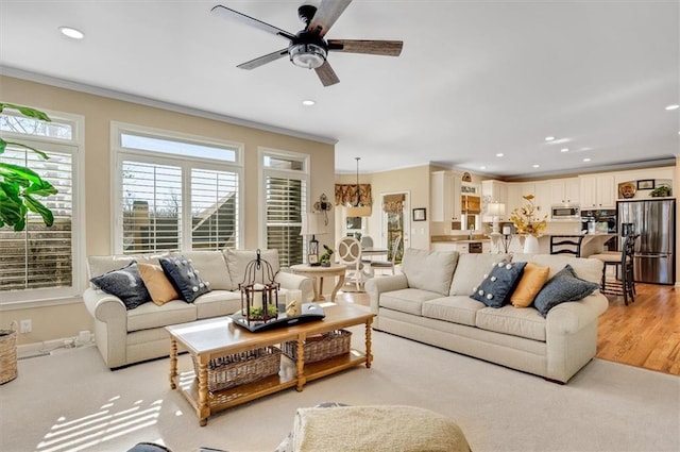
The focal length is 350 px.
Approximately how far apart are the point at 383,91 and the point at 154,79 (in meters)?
2.40

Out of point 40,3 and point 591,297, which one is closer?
point 40,3

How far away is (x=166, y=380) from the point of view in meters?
2.80

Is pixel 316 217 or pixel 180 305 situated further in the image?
pixel 316 217

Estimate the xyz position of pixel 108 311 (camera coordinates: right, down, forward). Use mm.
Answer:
(-1933, 711, 2926)

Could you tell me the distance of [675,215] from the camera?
6.97 meters

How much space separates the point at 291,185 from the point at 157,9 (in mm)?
3321

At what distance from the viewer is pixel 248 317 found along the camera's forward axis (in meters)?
2.57

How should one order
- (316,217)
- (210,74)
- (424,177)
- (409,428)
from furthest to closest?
(424,177) → (316,217) → (210,74) → (409,428)

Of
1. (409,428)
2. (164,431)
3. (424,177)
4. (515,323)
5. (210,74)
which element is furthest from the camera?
(424,177)

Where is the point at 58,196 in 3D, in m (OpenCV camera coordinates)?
(-2.88, -0.31, 3.59)

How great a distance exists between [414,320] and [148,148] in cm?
368

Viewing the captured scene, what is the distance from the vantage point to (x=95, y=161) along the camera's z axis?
149 inches

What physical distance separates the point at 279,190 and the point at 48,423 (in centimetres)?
379

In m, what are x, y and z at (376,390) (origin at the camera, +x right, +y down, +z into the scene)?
(0.28, 1.24, 2.62)

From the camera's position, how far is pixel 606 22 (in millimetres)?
2561

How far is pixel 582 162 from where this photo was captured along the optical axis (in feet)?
25.9

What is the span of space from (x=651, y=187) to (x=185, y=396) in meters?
9.24

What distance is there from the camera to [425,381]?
2.79m

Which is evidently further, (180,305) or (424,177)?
(424,177)

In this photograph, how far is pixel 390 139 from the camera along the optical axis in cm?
607

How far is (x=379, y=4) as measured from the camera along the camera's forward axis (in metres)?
2.38

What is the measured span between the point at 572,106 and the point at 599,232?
4890mm
